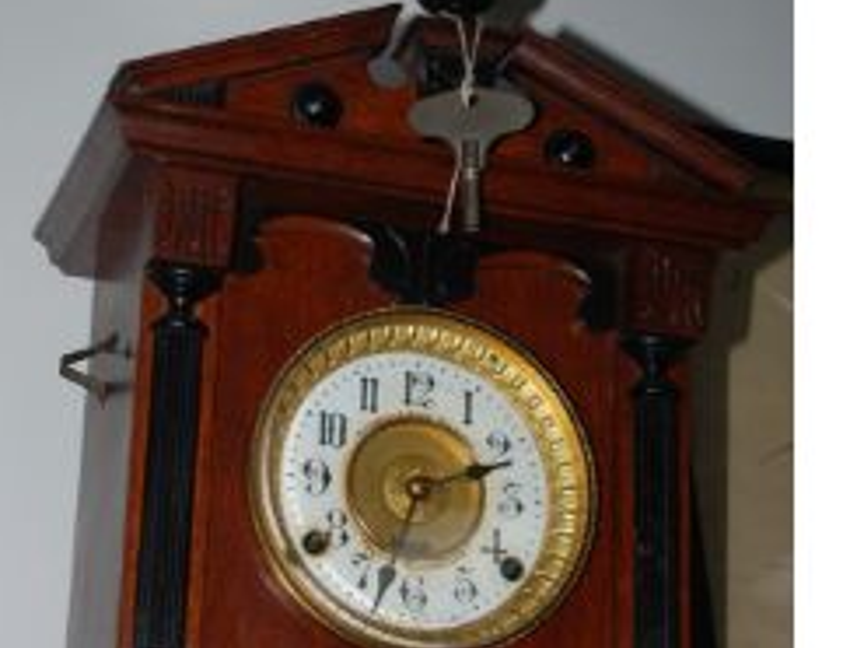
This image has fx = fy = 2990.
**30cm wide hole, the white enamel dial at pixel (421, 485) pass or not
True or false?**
True

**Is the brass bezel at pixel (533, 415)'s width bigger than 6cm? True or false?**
True

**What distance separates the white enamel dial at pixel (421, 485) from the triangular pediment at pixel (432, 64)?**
17.0cm

